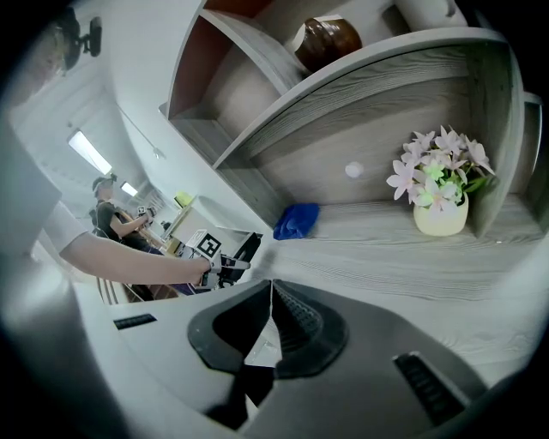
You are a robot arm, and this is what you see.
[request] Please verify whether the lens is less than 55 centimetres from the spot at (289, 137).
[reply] Yes
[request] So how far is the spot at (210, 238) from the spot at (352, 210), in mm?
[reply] ~428 millimetres
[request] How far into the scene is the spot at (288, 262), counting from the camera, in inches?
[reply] ~15.3 inches
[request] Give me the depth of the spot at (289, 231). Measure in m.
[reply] ~0.441 metres
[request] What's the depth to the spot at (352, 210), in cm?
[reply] ~36.7 centimetres
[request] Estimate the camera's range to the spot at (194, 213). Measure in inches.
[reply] ~38.6 inches
